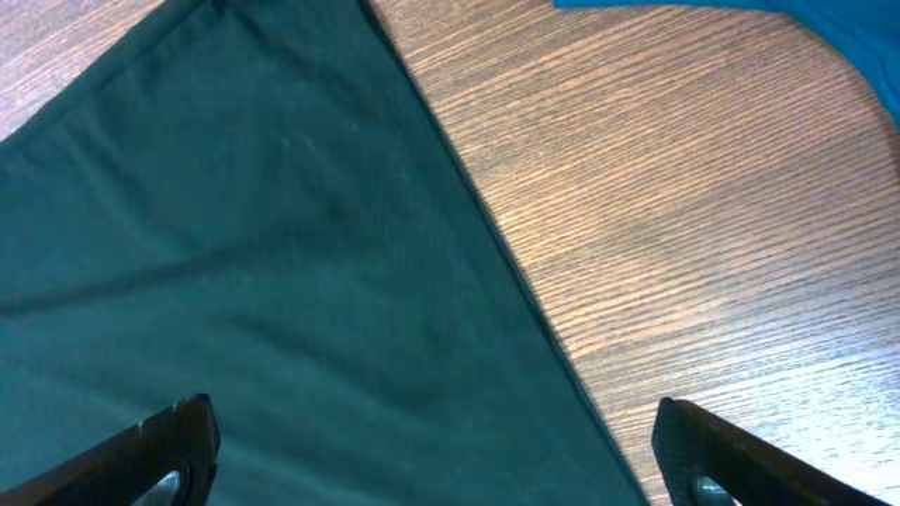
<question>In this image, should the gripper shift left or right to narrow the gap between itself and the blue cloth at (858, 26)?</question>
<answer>right</answer>
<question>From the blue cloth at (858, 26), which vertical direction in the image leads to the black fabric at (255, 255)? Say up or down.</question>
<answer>down</answer>
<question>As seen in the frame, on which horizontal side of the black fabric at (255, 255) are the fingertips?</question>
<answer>right</answer>
